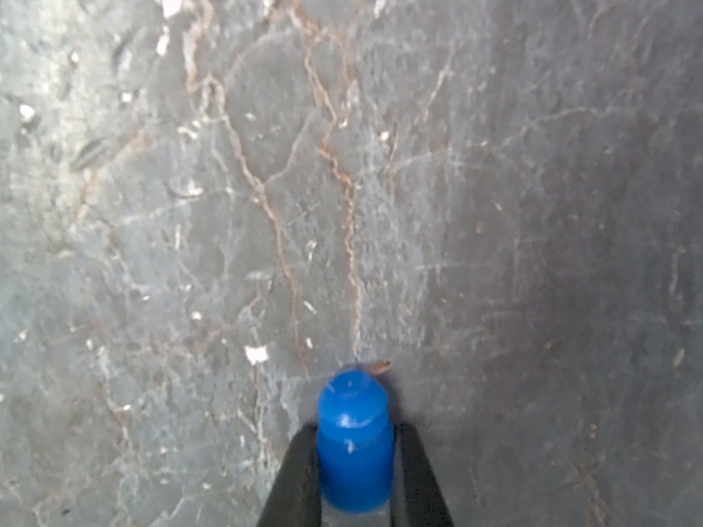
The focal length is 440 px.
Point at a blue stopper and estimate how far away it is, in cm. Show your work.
Pixel: (357, 433)
Endpoints: (317, 441), (393, 441)
Apparent size = 393 - 317 = 76 px
Physical size ≈ 1.5 cm
Depth = focal length · physical size / apparent size = 440 · 1.5 / 76 = 8.7 cm
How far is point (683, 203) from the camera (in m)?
0.089
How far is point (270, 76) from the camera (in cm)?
7.8
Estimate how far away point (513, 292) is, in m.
0.091
